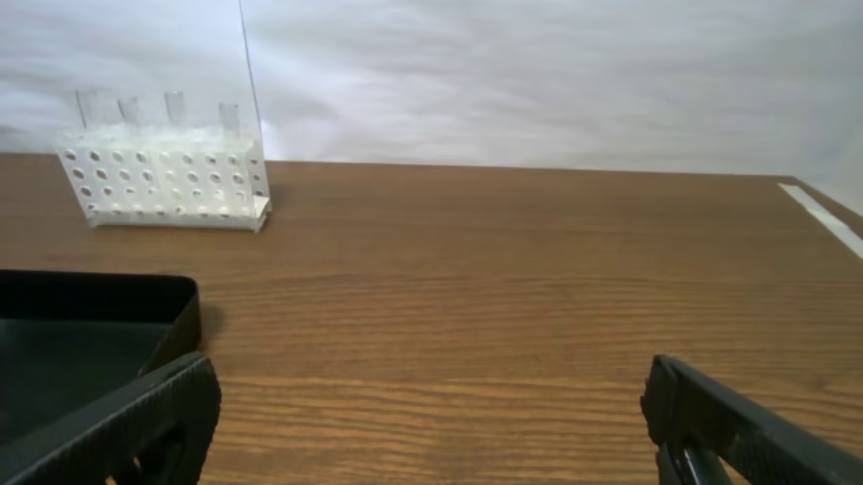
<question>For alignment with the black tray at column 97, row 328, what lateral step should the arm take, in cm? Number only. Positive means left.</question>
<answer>26.2</answer>
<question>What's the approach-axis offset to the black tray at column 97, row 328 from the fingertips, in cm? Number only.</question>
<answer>15.5</answer>
